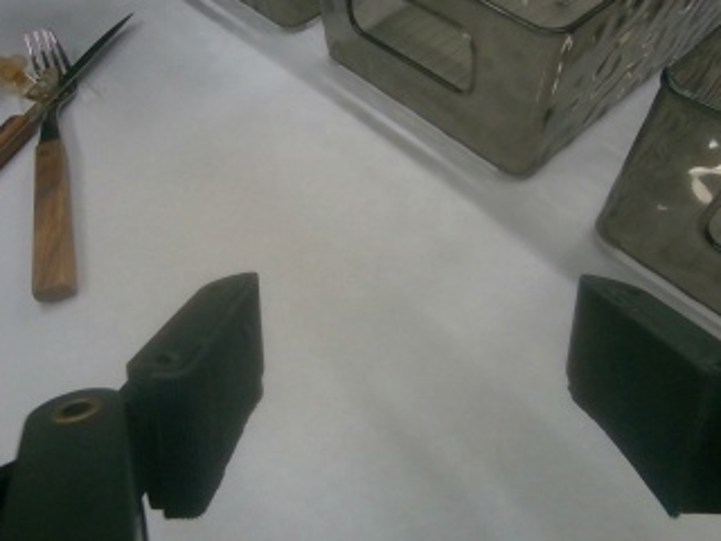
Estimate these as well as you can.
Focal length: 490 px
Prompt: Give the range difference of the surface at (145,93) relative to the surface at (514,300). [centimeters]
Response: 9.6 cm

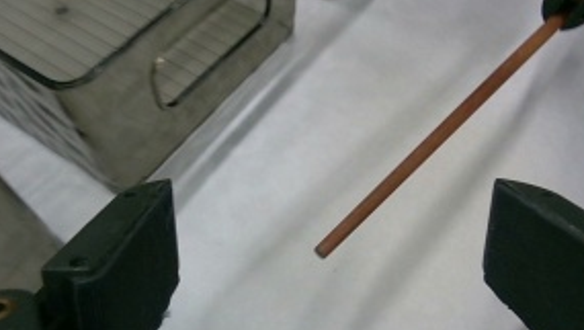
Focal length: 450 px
Prompt: Give the range difference of the surface at (394,19) relative to the surface at (388,179). [centimeters]
Response: 10.9 cm

